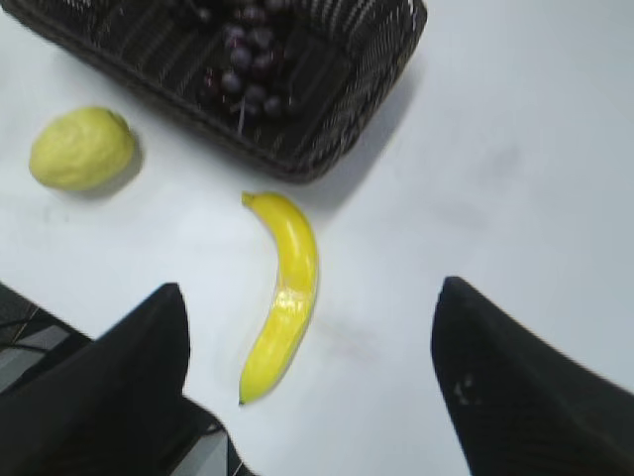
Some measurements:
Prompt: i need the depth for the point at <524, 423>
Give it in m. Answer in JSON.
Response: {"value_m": 0.076}

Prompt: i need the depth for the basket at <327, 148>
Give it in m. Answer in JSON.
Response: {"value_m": 0.348}

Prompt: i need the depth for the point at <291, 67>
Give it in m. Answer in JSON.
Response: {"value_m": 0.457}

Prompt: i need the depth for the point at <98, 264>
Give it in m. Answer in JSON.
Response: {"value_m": 0.439}

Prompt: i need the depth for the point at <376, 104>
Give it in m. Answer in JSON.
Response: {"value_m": 0.356}

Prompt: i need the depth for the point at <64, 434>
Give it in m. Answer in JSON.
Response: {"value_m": 0.064}

